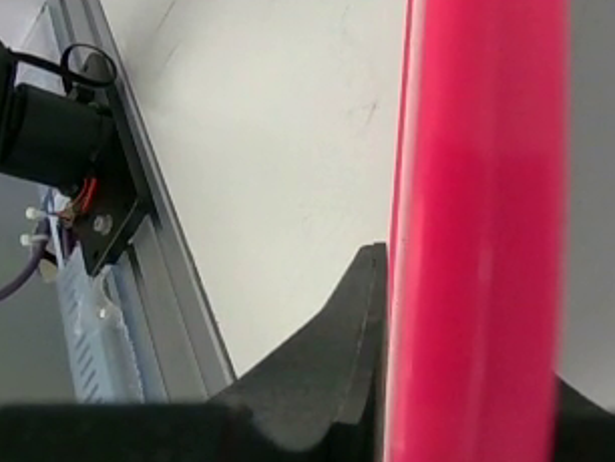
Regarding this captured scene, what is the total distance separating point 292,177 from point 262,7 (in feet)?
0.416

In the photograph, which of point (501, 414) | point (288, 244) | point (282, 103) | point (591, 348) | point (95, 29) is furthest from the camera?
point (95, 29)

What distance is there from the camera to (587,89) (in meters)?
0.258

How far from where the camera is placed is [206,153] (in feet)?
1.531

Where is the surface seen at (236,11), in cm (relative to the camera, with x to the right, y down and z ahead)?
(-4.3, -13.5, 48.3)

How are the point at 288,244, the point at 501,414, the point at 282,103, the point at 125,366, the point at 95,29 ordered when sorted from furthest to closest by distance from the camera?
the point at 95,29 → the point at 125,366 → the point at 282,103 → the point at 288,244 → the point at 501,414

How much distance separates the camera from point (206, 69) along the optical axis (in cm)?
49.5

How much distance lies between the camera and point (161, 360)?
0.438m

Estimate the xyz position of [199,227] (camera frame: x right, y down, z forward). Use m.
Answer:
(-0.059, -0.002, 0.450)

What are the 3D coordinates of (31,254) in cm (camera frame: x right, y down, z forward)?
(-20.8, 1.6, 62.9)

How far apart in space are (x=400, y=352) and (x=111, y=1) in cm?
67.1

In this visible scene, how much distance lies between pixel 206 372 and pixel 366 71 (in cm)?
16.7

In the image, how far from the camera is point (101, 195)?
0.537 meters

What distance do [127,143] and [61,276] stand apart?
11.1cm

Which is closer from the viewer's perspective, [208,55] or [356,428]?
[356,428]

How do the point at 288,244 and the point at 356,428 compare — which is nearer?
the point at 356,428

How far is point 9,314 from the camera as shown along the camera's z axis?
2.126 feet

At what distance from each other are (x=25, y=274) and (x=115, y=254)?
0.466ft

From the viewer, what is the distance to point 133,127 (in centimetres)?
54.8

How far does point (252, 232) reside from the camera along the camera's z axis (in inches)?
15.96

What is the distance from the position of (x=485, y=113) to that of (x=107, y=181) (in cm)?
50.4

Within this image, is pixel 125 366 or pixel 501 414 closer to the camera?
pixel 501 414

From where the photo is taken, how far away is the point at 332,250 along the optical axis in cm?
35.1
